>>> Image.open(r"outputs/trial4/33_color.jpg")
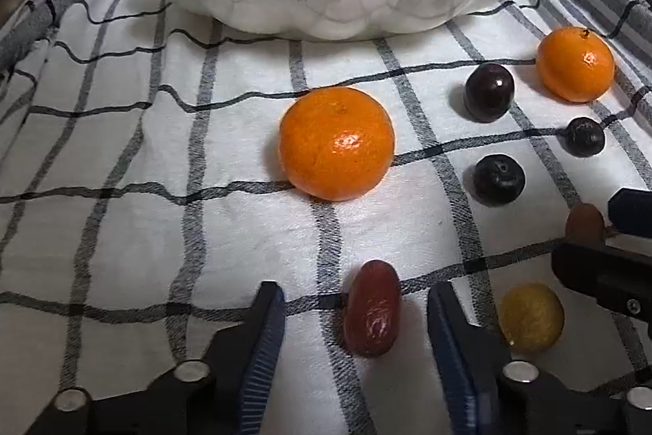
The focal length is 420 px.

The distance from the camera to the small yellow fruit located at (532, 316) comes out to 0.117 meters.
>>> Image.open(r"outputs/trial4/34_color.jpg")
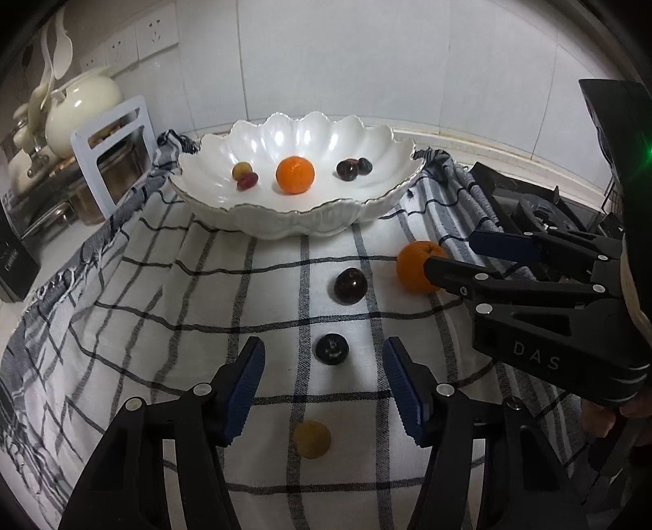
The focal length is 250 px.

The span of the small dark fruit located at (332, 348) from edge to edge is 0.023 meters.
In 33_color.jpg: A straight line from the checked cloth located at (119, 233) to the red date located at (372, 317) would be 0.107 meters long.
